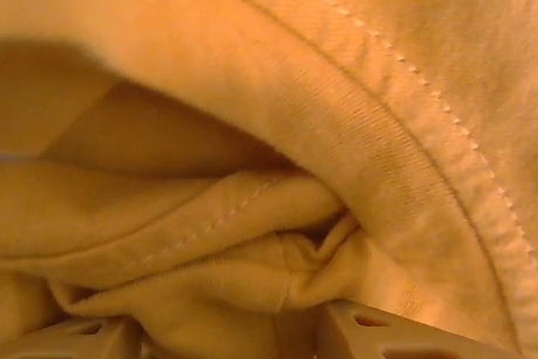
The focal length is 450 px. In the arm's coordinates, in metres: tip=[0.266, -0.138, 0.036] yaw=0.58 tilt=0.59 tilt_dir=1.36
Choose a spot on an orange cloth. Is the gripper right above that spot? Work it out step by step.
Orange cloth: at (237, 287)
Going straight down, the gripper lands at: (224, 321)
Offset right in the image ≈ -0.004 m
Offset up in the image ≈ 0.012 m
Image right, in the arm's axes = (cos(yaw), sin(yaw)) = (cos(0.58), sin(0.58)) = (0.836, 0.548)
Image up, in the arm's axes = (-sin(yaw), cos(yaw)) = (-0.548, 0.836)
Move = offset right * image right + offset up * image up = -0.004 * (0.836, 0.548) + 0.012 * (-0.548, 0.836) = (-0.010, 0.008) m
Goal = tip + move = (0.266, -0.138) + (-0.010, 0.008) = (0.256, -0.130) m
Length of the move = sqrt((-0.010)^2 + 0.008^2) = 0.013 m
Lined up (within 0.02 m)? 0.013 < 0.02, so yes
